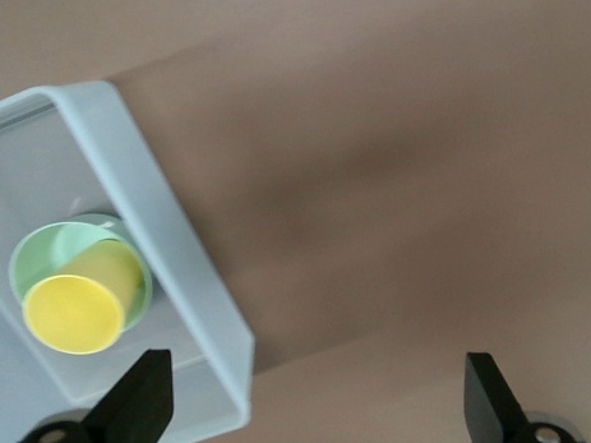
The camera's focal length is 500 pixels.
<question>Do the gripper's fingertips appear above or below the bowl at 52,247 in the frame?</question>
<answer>below</answer>
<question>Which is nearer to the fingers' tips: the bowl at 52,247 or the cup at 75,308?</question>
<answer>the cup</answer>
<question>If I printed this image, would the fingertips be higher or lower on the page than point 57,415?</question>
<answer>higher</answer>
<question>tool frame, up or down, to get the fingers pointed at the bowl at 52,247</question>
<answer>down</answer>
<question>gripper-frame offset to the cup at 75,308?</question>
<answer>left 8.1 inches / down 2.5 inches / forward 8.4 inches</answer>
